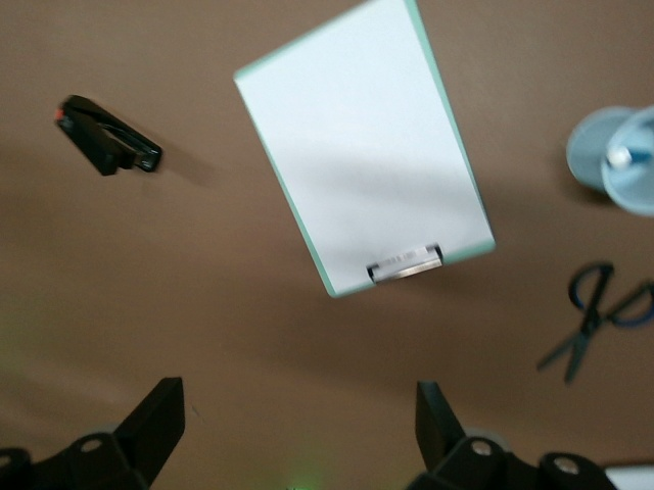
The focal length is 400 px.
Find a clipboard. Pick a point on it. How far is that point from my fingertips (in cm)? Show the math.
Where the fingertips would meet: pixel (303, 390), depth ≈ 16.4 cm
Clipboard: pixel (348, 106), depth ≈ 45.9 cm
Forward = object depth - fingertip depth = 45.9 - 16.4 = 29.5 cm
Right of the fingertips ≈ 3.3 cm
Down from the fingertips ≈ -22.3 cm
Straight-line distance = √(forward² + right² + down²) = √(29.5² + 3.3² + (-22.3)²) = 37.1 cm
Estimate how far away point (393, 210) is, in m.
0.48
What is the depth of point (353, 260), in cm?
51.4
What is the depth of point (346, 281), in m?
0.52
